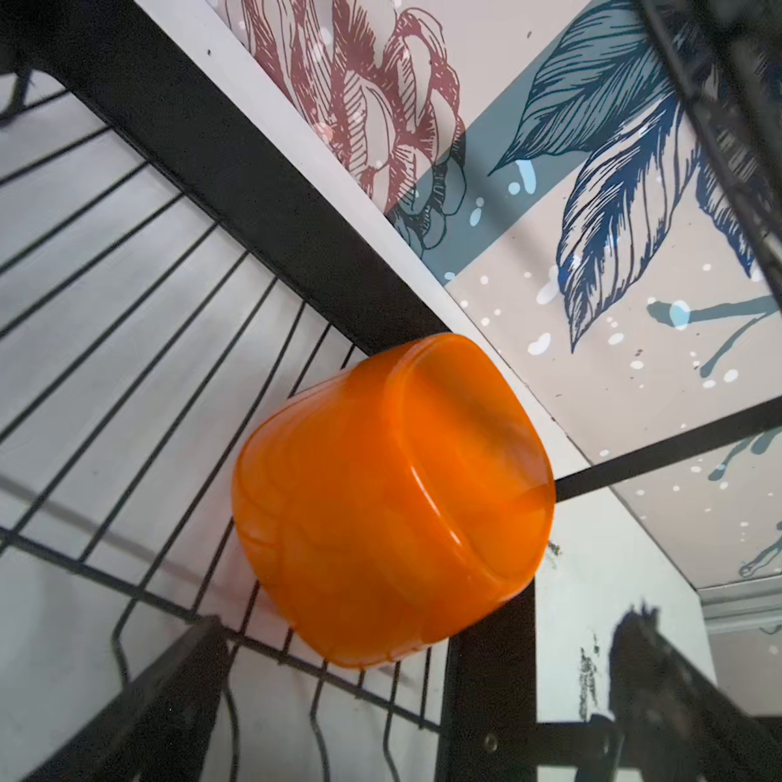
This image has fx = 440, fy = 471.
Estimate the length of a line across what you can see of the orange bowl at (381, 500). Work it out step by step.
Actual span ~ 11.9 cm
Opposite edges: (257, 576), (536, 432)
Apparent span = sqrt((536 - 257)**2 + (576 - 432)**2) = 314 px
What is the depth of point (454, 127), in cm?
37.7
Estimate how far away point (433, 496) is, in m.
0.128
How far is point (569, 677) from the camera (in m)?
0.311
